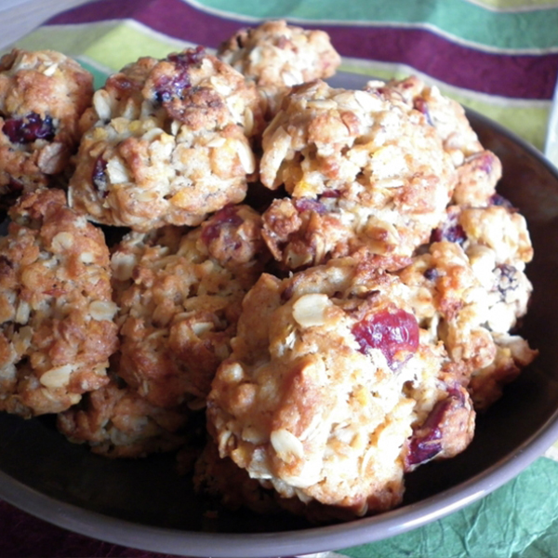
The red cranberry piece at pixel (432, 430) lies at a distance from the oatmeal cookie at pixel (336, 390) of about 2.5 centimetres.
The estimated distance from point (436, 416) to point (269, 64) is 10.5 centimetres.
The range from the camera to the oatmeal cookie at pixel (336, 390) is 17.8 centimetres.
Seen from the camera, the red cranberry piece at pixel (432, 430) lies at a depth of 19.0 centimetres.
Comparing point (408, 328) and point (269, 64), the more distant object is point (269, 64).
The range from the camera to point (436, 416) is 19.1 centimetres.
